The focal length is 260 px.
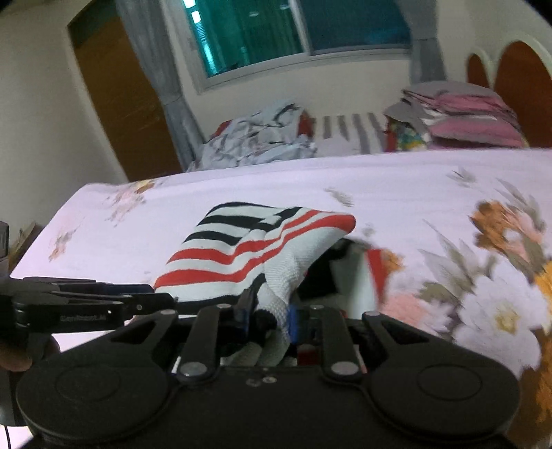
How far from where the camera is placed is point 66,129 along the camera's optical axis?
65.56 inches

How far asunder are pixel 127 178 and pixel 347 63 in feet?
7.761

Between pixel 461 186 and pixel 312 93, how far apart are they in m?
1.517

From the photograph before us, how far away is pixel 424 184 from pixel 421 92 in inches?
31.98

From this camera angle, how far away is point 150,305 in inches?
7.02

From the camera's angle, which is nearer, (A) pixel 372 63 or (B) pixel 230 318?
(B) pixel 230 318

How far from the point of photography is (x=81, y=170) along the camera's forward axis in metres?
1.909

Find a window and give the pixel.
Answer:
(304,31)

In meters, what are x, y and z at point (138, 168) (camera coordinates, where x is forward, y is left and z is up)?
(2.272, 1.351, 0.671)

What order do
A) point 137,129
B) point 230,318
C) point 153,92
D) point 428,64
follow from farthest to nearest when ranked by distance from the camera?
point 137,129 > point 153,92 > point 428,64 > point 230,318

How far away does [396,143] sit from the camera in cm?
106.0

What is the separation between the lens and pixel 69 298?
5.85 inches

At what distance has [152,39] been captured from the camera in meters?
1.297

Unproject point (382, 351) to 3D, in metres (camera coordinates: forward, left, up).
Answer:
(0.065, -0.032, -0.034)

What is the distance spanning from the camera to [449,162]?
38.2 centimetres

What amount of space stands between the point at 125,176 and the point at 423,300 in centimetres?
288.0

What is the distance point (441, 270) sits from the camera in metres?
0.244

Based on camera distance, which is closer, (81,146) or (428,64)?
(428,64)
